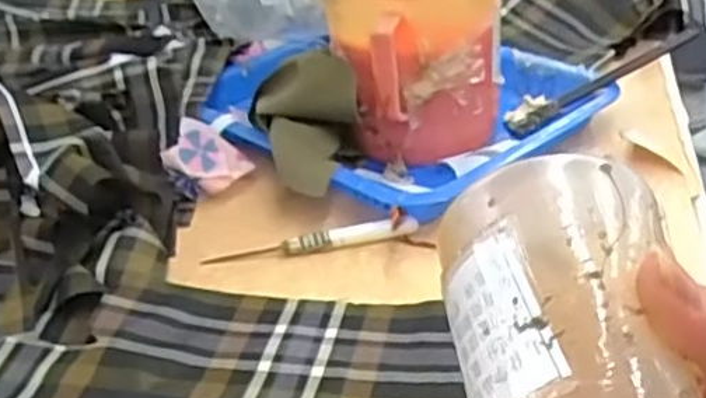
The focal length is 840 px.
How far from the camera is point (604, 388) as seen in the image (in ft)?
0.657

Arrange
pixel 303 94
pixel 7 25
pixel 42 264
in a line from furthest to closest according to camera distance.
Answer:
1. pixel 7 25
2. pixel 303 94
3. pixel 42 264

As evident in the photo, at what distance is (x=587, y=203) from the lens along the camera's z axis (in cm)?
22.5

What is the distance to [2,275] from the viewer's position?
0.468m

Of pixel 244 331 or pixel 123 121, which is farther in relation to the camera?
pixel 123 121

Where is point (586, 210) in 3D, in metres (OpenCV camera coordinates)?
(0.062, 0.003, 0.224)

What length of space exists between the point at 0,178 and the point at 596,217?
38.1cm

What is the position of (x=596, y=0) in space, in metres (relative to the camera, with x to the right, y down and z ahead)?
(0.215, -0.175, 0.746)

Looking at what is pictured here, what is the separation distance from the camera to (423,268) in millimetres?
464

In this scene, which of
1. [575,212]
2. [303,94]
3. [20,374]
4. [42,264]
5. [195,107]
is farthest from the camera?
[195,107]

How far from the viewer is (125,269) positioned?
47.1 centimetres

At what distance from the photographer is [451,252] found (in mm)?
242

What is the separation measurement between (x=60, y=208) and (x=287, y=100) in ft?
0.512

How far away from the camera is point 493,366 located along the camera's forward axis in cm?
21.9

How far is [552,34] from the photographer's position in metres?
0.719

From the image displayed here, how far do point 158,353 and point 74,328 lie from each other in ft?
0.179

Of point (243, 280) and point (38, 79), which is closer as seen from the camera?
point (243, 280)

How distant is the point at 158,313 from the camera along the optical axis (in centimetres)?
44.6

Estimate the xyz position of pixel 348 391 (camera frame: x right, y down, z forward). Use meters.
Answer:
(-0.002, 0.091, 0.394)

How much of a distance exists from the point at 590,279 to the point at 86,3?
0.802 metres

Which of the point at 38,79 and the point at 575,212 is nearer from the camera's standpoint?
the point at 575,212

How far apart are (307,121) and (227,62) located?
16.8cm

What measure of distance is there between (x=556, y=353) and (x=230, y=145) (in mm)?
408
